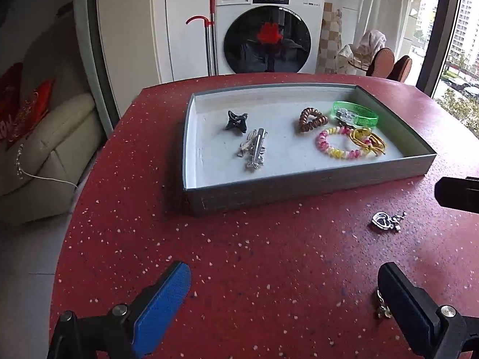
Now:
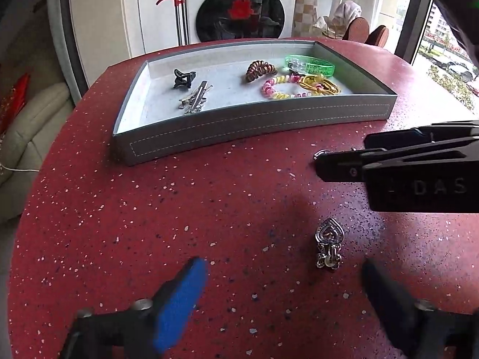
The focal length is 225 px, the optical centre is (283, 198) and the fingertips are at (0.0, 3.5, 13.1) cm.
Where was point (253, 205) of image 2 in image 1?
[325, 266]
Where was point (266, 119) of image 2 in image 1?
[328, 180]
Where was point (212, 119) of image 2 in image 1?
[282, 182]
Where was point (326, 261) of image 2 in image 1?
[386, 313]
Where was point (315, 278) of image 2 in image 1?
[377, 325]
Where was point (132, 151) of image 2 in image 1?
[201, 205]
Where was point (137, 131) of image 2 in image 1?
[210, 188]
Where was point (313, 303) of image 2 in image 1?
[375, 345]
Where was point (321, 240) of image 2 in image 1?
[381, 295]
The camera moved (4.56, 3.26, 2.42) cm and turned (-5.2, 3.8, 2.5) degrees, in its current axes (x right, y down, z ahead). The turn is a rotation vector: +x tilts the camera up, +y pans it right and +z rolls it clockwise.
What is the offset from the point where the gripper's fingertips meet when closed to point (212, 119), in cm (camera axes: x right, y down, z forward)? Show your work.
In image 1: (282, 182)
Lens distortion: too large to triangulate
Depth ≈ 16.6 cm
Right of the camera ≈ -5.7 cm
Down from the camera ≈ -6.3 cm
From the fingertips = (right, down, depth) − fingertips = (-5.7, -6.3, 16.6) − (0.0, 3.5, 13.1) = (-5.7, -9.8, 3.5) cm
If I closed now, would that point be between the fingertips? no
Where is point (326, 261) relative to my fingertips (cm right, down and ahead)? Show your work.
In image 1: (386, 313)
Lens distortion: too large to triangulate
Depth ≈ 12.9 cm
Right of the camera ≈ 2.6 cm
Down from the camera ≈ 3.8 cm
From the fingertips = (right, down, depth) − fingertips = (2.6, 3.8, 12.9) − (0.0, 3.5, 13.1) = (2.6, 0.3, -0.2) cm
If I closed now, would that point be between the fingertips? maybe
